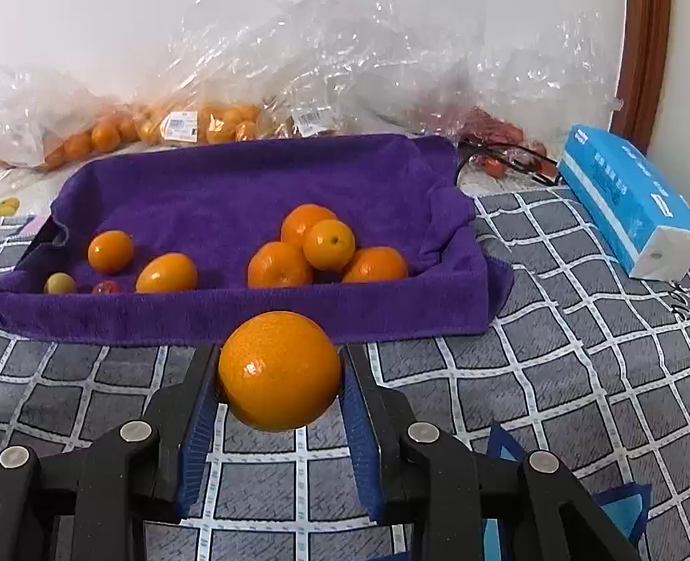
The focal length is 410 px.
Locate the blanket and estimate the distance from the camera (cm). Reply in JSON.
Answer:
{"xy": [572, 370], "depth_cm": 21.2}

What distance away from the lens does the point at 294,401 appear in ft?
0.335

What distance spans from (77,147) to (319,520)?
505 mm

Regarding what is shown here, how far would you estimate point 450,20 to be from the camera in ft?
0.974

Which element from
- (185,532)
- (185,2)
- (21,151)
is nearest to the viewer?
(185,532)

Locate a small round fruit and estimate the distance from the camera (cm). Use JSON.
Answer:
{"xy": [60, 284], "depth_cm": 23.8}

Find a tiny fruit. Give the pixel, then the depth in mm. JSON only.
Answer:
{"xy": [106, 288], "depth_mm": 235}

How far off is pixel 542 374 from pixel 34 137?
546 mm

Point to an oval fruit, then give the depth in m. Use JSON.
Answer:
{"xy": [166, 274], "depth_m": 0.242}

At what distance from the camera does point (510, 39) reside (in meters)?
0.458

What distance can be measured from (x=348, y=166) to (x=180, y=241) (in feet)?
0.572

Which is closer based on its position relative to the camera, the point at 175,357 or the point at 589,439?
the point at 589,439

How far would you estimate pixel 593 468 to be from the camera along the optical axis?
0.173m

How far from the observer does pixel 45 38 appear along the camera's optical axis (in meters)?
0.409

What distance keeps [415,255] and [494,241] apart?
0.228 feet

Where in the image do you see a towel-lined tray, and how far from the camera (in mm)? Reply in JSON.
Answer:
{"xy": [166, 324], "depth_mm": 225}

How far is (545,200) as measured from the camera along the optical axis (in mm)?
341

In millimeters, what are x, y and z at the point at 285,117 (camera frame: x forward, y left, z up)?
(416, 61, 176)

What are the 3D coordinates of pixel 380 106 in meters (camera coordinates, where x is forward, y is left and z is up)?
(0.396, -0.041, 0.178)

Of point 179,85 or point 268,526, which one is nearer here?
point 268,526

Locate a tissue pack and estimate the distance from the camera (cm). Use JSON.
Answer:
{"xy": [631, 211], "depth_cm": 26.9}

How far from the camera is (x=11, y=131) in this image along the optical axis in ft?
1.056

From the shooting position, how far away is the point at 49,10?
381mm
